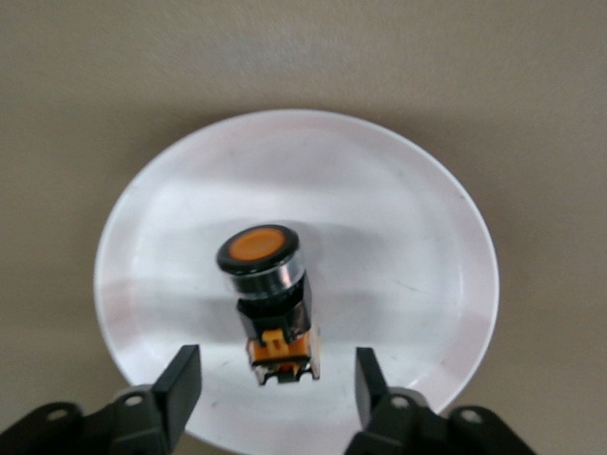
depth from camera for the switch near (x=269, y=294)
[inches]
Roughly 5.6 inches from the viewpoint.

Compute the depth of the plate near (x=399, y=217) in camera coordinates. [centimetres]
Close to 16.6 centimetres.

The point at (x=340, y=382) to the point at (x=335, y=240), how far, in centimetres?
Roughly 8.4 centimetres in a straight line.

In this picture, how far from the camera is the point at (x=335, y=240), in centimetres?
Estimated at 17.2 centimetres.

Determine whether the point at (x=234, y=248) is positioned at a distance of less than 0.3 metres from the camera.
Yep.

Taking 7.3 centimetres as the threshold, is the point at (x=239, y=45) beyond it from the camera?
Yep.

